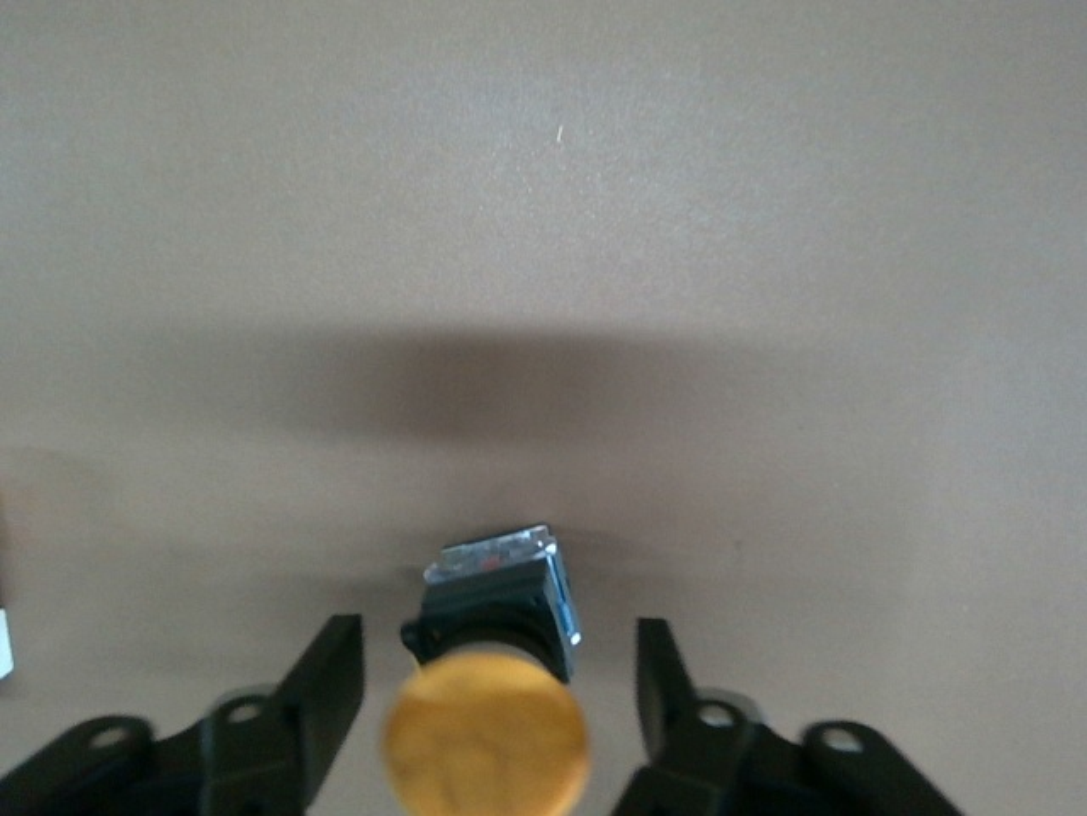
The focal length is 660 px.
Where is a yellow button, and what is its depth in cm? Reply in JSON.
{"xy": [484, 731], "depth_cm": 11.6}
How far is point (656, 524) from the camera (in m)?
0.190
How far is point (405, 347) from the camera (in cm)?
18.0
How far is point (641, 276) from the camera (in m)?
0.177
